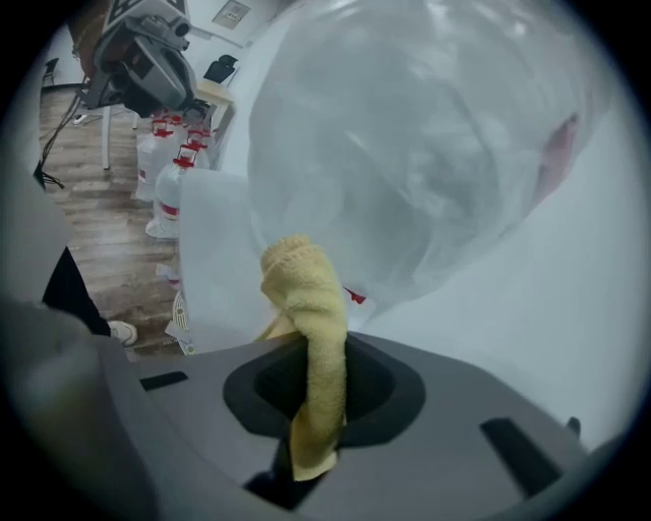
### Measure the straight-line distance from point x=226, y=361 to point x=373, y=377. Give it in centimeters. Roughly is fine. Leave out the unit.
7

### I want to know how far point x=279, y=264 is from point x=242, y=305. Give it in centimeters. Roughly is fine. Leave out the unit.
5

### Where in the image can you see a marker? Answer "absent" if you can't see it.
absent

